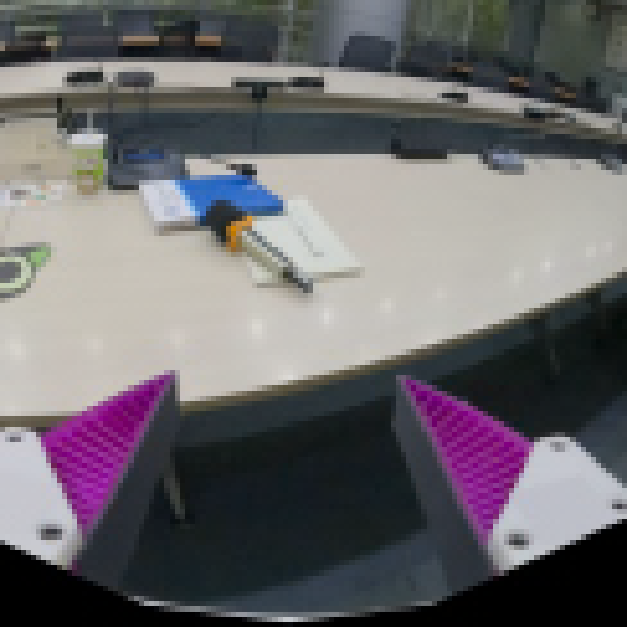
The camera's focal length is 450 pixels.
Taking depth into account, what's the distance between the point at 156,223 and the long beige table at pixel 485,259 in m?
0.73
How far from the camera would you say the long beige table at pixel 485,259 is in m?
0.99
Which object has the greater depth, the point at 156,223 or the point at 609,197?
point at 609,197
the depth at the point at 74,372 in m?
0.55
please estimate depth for the point at 151,53
Give it in m.
3.15
How far off is the point at 542,418 from the point at 609,197 in m?
0.99
Distance from the point at 151,53 to the point at 74,372 in m?
3.59
